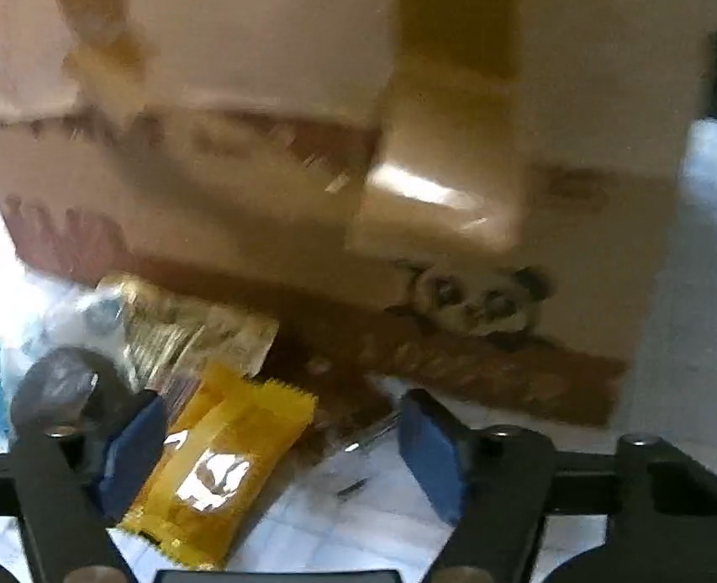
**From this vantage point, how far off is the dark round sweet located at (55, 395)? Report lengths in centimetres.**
19.1 centimetres

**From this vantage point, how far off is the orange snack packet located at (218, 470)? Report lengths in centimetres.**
18.8 centimetres

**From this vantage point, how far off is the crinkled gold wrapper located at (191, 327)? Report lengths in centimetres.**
23.5 centimetres

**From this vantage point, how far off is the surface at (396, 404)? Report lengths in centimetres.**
21.9 centimetres

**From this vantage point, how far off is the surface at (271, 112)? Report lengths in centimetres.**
16.9 centimetres

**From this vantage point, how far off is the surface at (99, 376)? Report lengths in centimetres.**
20.8 centimetres

